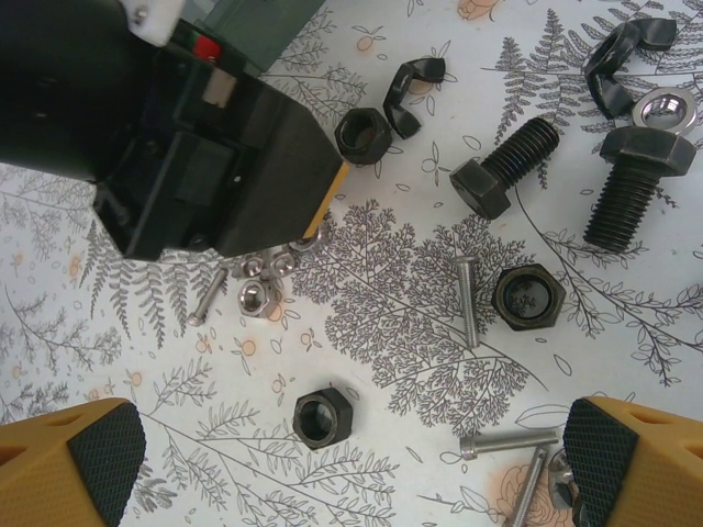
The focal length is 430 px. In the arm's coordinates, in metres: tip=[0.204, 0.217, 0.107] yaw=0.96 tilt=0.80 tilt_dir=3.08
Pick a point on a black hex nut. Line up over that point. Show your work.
Black hex nut: at (363, 134)
Going straight down, the gripper lands at: (465, 387)
Gap right in the image ≈ -0.042 m
Gap up in the image ≈ 0.119 m
Image right, in the arm's axes = (cos(yaw), sin(yaw)) = (cos(0.96), sin(0.96)) = (0.574, 0.819)
Image up, in the arm's axes = (-sin(yaw), cos(yaw)) = (-0.819, 0.574)
Move = gap right × image right + gap up × image up = -0.042 × (0.574, 0.819) + 0.119 × (-0.819, 0.574) = (-0.122, 0.034) m
Goal = tip + move = (0.204, 0.217) + (-0.122, 0.034) = (0.082, 0.251) m
Distance to move = √((-0.122)² + 0.034²) = 0.127 m
Lined up before moving (within 0.02 m)? 0.127 ≥ 0.02, so no
